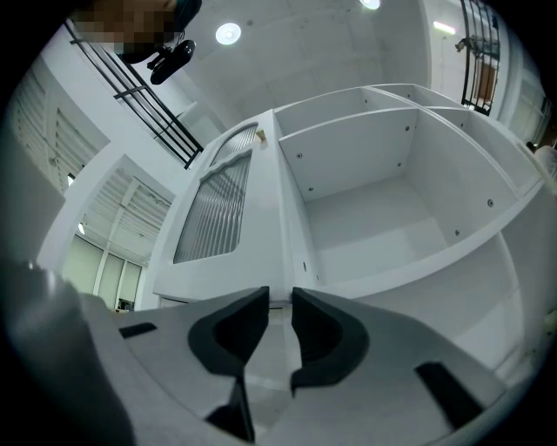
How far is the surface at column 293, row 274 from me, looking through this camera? The depth is 0.125 metres.
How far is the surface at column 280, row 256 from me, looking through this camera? The depth is 0.128 metres.
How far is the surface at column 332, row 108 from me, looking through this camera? The depth is 0.437 metres.
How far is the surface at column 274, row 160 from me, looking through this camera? The depth is 0.213 metres.
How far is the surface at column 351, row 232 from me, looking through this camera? The depth is 0.366 metres.
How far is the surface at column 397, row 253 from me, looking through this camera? The depth is 0.280 metres.
